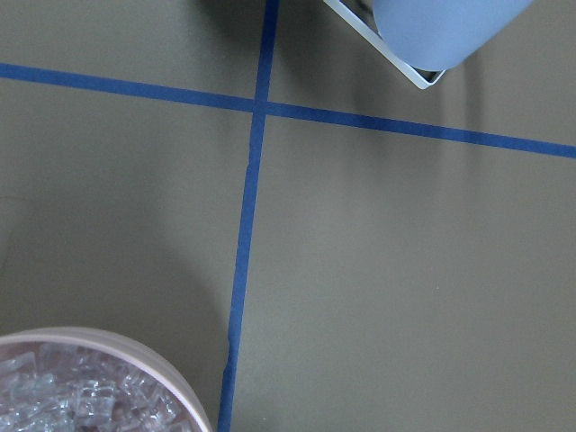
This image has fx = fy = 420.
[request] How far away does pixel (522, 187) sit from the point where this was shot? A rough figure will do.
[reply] Approximately 0.36 m.
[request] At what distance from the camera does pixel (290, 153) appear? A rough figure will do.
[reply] Approximately 0.33 m.
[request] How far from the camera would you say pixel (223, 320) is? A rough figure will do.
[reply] Approximately 0.33 m.
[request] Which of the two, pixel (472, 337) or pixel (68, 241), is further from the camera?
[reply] Pixel (472, 337).
